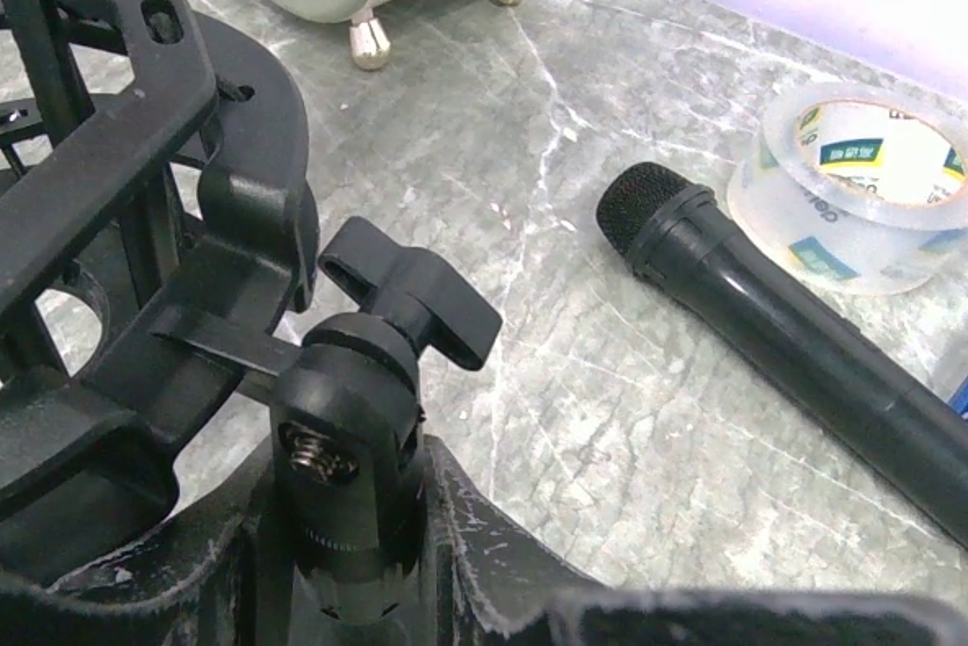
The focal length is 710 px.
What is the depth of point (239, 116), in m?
0.106
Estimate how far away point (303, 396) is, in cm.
8.5
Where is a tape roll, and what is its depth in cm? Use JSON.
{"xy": [844, 146], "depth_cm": 38.0}
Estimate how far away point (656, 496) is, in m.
0.281
